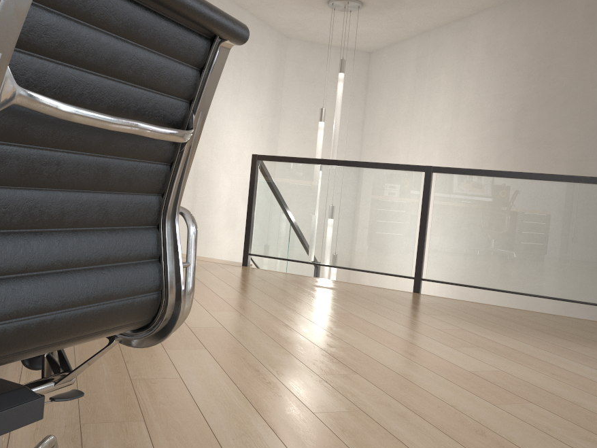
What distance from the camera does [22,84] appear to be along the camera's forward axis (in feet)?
2.37

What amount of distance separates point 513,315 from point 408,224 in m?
1.07

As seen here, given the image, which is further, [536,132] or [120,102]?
[536,132]

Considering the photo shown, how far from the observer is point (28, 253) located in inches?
31.9

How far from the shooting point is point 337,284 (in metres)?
4.83

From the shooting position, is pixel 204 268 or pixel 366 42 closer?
pixel 204 268

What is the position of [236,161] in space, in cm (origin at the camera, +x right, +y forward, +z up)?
(-72, 695, 73)

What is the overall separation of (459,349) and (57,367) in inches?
91.2

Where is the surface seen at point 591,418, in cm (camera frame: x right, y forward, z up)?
(104, 220, -69)

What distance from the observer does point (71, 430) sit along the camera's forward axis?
165 centimetres

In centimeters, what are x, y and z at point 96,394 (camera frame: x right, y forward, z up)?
(-65, 194, -55)

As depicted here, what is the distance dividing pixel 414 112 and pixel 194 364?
5477mm

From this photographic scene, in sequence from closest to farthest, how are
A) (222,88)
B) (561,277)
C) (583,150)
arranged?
(561,277) < (583,150) < (222,88)

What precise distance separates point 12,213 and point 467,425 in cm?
168

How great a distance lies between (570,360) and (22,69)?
3.00m

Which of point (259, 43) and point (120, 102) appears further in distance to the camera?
point (259, 43)

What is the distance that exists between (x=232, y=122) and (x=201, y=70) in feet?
19.2

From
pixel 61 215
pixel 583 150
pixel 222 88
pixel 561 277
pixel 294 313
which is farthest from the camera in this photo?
pixel 222 88

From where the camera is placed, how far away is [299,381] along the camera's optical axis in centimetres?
228

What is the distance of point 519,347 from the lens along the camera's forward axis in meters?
3.22

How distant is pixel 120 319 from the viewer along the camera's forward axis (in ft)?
3.29

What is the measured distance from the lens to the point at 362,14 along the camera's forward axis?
658 centimetres

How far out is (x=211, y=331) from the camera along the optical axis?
291cm
